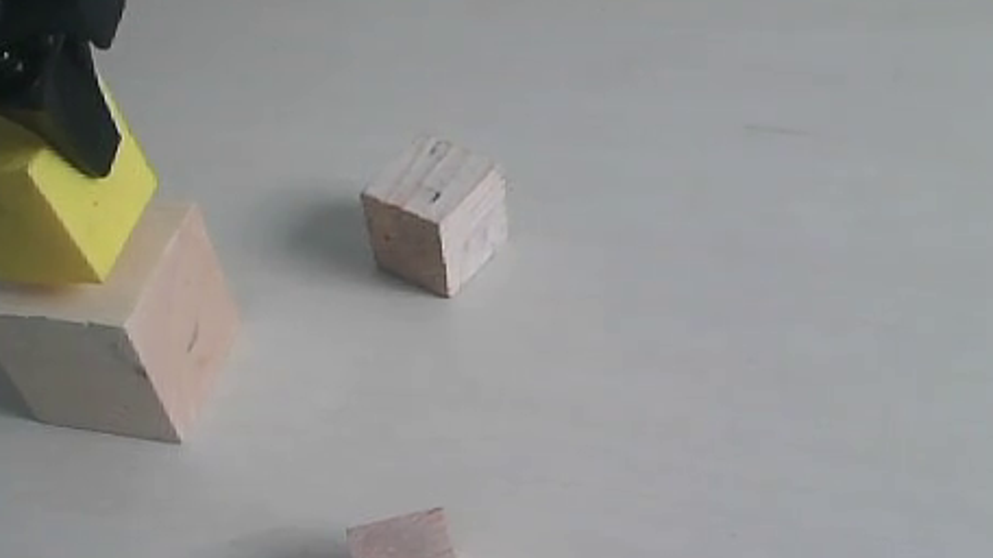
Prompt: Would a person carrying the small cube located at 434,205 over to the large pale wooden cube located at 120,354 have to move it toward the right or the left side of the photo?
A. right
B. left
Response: B

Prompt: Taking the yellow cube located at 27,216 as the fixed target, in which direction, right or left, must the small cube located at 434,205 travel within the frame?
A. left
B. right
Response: A

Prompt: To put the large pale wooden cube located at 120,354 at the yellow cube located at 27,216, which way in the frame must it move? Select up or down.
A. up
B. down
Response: A

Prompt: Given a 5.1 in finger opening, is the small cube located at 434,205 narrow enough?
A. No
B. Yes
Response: B

